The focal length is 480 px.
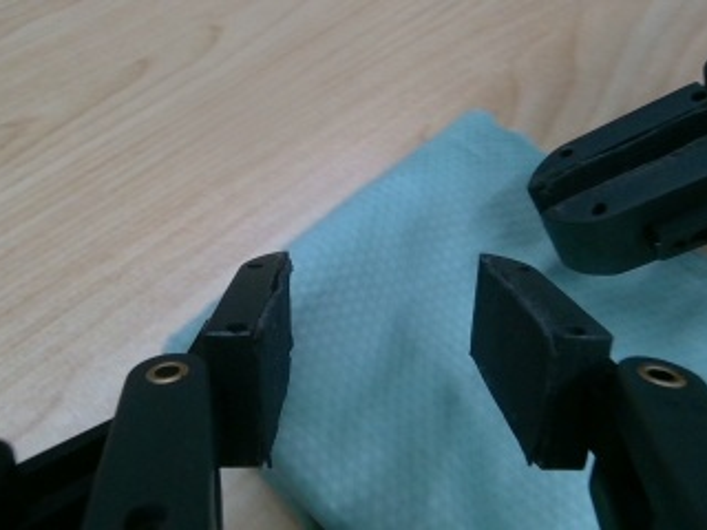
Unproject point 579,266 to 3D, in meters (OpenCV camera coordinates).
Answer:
(0.052, 0.000, 0.113)

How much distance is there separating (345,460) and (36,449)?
0.230ft

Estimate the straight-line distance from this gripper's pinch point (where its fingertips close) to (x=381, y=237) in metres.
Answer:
0.023

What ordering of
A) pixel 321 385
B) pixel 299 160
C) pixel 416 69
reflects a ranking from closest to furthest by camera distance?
pixel 321 385 → pixel 299 160 → pixel 416 69

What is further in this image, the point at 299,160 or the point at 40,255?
the point at 299,160

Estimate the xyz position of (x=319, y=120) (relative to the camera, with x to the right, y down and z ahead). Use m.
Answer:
(-0.012, -0.050, 0.167)

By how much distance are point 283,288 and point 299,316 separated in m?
0.017

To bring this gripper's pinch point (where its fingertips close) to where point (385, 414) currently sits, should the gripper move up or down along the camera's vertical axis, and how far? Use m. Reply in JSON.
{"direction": "down", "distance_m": 0.027}

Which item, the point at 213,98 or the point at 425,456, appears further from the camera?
the point at 213,98

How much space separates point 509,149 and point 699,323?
0.237 ft

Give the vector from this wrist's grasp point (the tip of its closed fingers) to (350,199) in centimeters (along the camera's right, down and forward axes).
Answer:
(-0.6, -2.7, 2.6)

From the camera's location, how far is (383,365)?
116 mm

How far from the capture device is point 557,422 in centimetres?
7.0

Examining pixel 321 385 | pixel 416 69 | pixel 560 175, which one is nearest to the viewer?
pixel 321 385

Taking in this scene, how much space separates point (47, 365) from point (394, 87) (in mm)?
143

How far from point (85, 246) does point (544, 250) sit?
129 mm

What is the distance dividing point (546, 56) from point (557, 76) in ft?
0.041

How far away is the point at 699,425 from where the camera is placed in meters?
0.056

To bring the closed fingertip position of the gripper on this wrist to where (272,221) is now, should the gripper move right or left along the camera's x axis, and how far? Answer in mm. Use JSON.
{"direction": "left", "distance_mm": 30}

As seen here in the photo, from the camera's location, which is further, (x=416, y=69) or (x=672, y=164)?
(x=416, y=69)

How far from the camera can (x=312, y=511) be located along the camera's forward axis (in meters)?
0.100

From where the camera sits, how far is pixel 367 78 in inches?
7.09

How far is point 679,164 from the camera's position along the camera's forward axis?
9.9 centimetres

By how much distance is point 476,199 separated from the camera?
14.3cm

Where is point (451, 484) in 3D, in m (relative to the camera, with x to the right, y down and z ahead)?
(0.021, 0.048, 0.105)

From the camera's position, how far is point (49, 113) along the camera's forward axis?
0.527 ft

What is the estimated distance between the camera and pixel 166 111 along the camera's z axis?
16.5 cm
